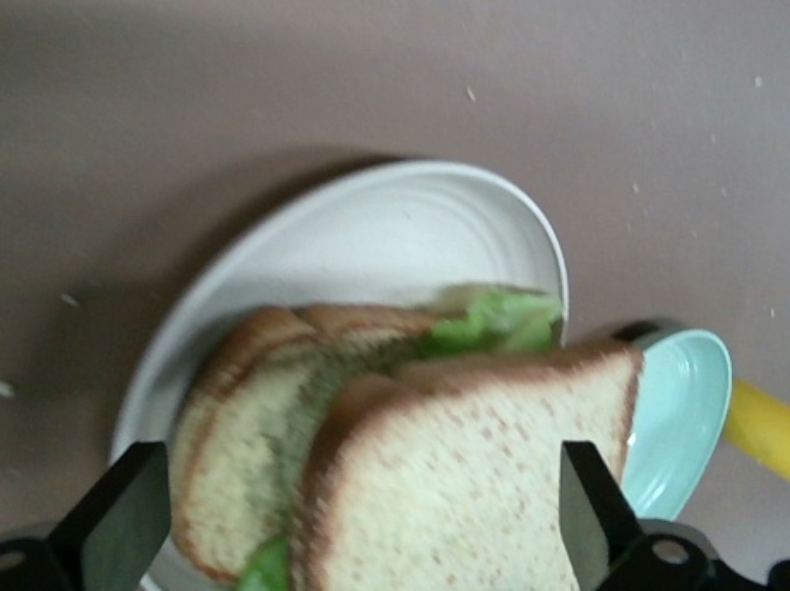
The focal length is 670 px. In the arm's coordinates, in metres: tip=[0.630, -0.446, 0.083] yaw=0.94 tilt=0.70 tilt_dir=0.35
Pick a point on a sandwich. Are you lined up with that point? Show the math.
Sandwich: at (365, 449)
Where the gripper would land if it went straight down: (239, 305)
Offset right in the image ≈ 0.012 m
Offset up in the image ≈ -0.023 m
Image right, in the arm's axes = (cos(yaw), sin(yaw)) = (cos(0.94), sin(0.94)) = (0.590, 0.808)
Image up, in the arm's axes = (-sin(yaw), cos(yaw)) = (-0.808, 0.590)
Move = offset right × image right + offset up × image up = 0.012 × (0.590, 0.808) + (-0.023) × (-0.808, 0.590) = (0.026, -0.004) m
Target = tip + move = (0.630, -0.446) + (0.026, -0.004) = (0.656, -0.450) m
Length of the move = √(0.026² + (-0.004)²) = 0.026 m
Lined up (within 0.02 m)? 0.026 ≥ 0.02, so no
